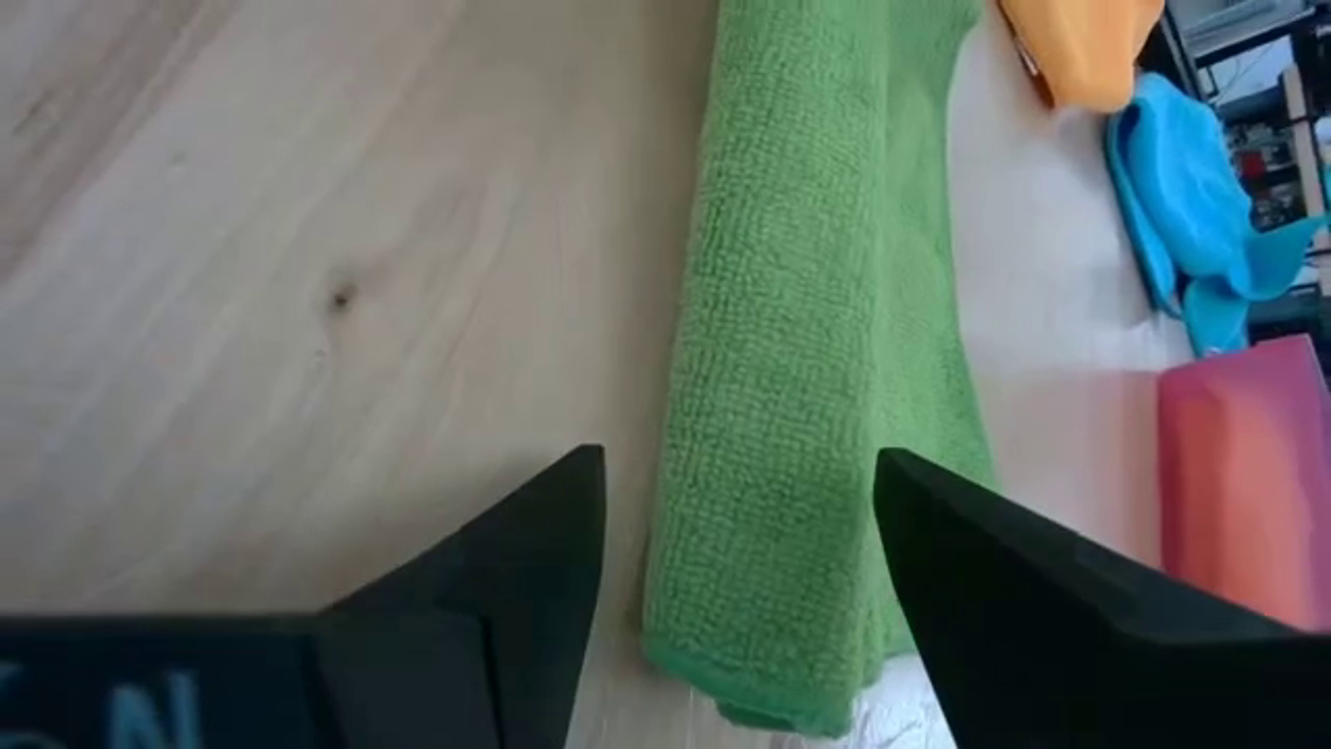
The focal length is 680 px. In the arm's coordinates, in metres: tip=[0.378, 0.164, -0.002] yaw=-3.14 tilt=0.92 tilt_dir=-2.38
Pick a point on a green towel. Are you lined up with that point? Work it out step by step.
Green towel: pixel (820, 375)
Spot straight below the gripper: (731, 490)
Gap right in the image ≈ 0.009 m
Gap up in the image ≈ 0.018 m
Image right, in the arm's axes = (cos(yaw), sin(yaw)) = (cos(-3.14), sin(-3.14)) = (-1.000, -0.002)
Image up, in the arm's axes = (-sin(yaw), cos(yaw)) = (0.002, -1.000)
Move = gap right · image right + gap up · image up = 0.009 · (-1.000, -0.002) + 0.018 · (0.002, -1.000) = (-0.009, -0.018) m
Target = tip + move = (0.378, 0.164) + (-0.009, -0.018) = (0.369, 0.146) m
Length of the move = √((-0.009)² + (-0.018)²) = 0.02012 m
Lined up (within 0.02 m)? 0.02012 ≥ 0.02, so no
